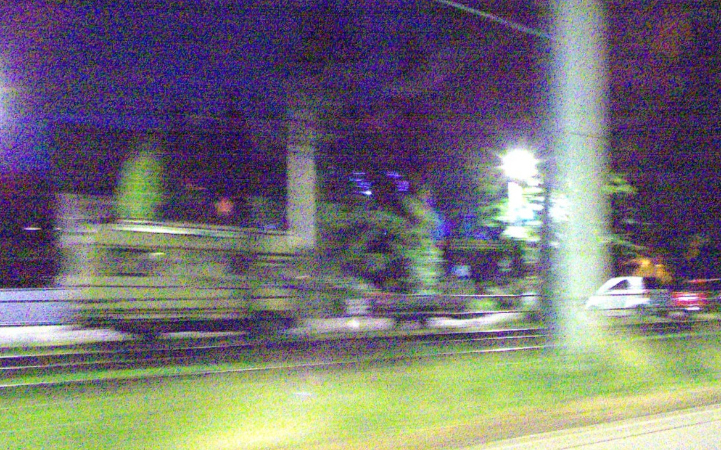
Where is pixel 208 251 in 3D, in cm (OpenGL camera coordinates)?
(-345, -61, -1420)

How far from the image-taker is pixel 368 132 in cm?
2985

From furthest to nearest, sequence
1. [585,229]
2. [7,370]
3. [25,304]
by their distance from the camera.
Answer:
[25,304]
[7,370]
[585,229]

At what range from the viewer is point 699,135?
3214 cm

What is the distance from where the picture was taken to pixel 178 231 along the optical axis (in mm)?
13949

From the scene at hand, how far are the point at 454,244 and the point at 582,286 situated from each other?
29624 mm

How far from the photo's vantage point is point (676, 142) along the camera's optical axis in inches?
1242

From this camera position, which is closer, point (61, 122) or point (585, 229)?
point (585, 229)

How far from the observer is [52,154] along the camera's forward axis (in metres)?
33.3

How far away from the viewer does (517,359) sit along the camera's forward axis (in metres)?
5.98

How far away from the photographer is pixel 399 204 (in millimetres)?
26563

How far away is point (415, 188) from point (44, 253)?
1971cm

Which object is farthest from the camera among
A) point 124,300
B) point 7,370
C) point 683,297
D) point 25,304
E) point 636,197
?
point 636,197

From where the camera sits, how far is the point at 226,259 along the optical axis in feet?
47.5

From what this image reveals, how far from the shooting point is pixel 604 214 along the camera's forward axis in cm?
2778

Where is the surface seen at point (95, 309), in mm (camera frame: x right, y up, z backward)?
(-5447, -1687, -13030)

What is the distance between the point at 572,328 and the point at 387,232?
2018 centimetres

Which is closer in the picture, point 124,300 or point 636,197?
point 124,300

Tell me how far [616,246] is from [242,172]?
20.0 meters

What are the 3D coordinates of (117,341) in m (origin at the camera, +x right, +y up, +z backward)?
(-4.74, -2.20, -12.28)

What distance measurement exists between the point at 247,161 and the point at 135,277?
2168 cm

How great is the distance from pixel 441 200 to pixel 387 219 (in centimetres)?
1478
